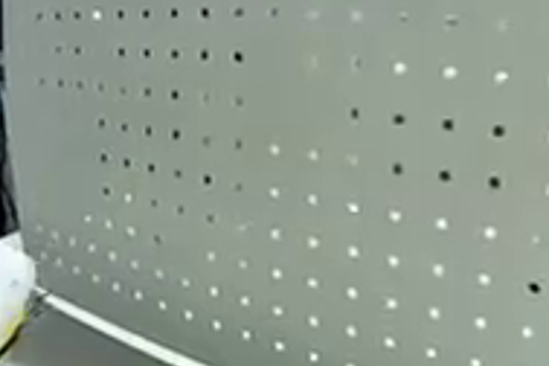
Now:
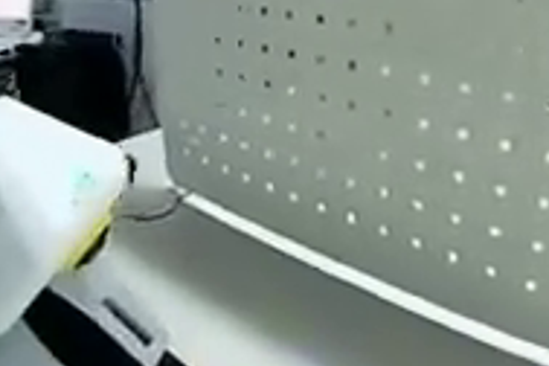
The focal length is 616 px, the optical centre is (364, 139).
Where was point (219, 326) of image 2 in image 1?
out of view
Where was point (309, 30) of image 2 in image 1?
[166, 145]
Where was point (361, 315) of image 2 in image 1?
out of view
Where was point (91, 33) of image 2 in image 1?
out of view
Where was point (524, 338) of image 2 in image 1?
out of view
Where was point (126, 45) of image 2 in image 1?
out of view
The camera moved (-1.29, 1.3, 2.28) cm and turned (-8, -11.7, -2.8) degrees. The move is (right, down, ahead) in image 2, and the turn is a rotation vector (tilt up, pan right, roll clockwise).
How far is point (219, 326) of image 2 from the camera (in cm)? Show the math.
In image 1: out of view, so can't triangulate
Estimated depth: about 36.3 cm
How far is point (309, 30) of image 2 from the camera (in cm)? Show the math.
In image 1: (166, 145)
Lens distortion: too large to triangulate
Estimated depth: about 38.1 cm
